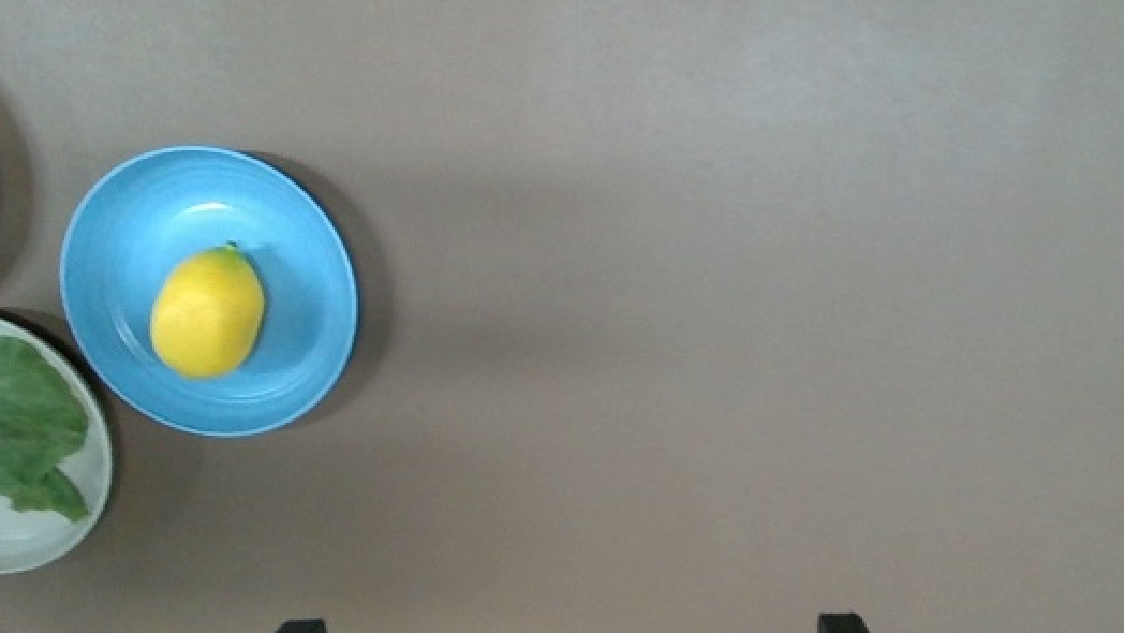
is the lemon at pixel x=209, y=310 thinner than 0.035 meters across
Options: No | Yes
No
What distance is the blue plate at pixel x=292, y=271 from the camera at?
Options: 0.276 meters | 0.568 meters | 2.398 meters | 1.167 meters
0.568 meters
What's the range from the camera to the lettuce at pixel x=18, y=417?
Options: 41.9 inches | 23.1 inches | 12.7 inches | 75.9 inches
23.1 inches
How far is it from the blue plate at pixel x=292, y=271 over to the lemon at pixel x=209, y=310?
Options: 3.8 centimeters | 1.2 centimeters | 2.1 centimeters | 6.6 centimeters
6.6 centimeters
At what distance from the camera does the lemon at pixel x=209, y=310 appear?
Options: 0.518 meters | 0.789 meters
0.518 meters
